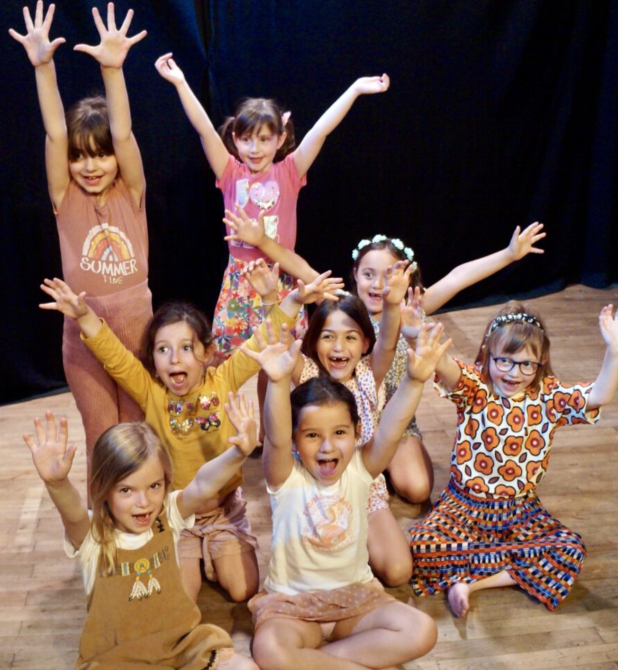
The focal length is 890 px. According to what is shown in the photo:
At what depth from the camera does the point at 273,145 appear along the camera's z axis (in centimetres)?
307

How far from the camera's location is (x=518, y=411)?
8.58 ft

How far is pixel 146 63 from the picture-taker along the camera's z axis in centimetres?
365

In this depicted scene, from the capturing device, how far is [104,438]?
2.08 meters

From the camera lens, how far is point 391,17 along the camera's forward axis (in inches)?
163

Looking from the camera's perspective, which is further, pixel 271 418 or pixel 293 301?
pixel 293 301

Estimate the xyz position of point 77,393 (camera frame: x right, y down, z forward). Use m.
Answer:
(-0.71, 0.18, 2.74)

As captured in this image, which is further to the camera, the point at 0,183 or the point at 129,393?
the point at 0,183

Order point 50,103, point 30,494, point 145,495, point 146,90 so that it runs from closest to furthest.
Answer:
point 145,495 → point 50,103 → point 30,494 → point 146,90

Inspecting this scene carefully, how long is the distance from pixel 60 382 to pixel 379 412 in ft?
5.43

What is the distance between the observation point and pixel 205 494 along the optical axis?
213 centimetres

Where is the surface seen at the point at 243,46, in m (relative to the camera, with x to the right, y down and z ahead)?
(-0.29, -1.26, 3.88)

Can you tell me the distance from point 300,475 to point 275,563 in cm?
24

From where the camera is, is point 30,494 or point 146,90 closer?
point 30,494

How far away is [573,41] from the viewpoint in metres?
4.62

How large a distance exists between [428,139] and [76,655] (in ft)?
9.93

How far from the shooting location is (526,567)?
102 inches

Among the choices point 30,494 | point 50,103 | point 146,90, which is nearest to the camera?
point 50,103

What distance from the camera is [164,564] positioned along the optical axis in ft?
7.00

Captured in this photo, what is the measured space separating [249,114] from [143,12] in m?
0.92

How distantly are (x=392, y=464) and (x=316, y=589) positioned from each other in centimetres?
79

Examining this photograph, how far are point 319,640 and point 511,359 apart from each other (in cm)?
94

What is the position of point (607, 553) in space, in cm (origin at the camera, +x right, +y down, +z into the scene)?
(92, 67, 275)
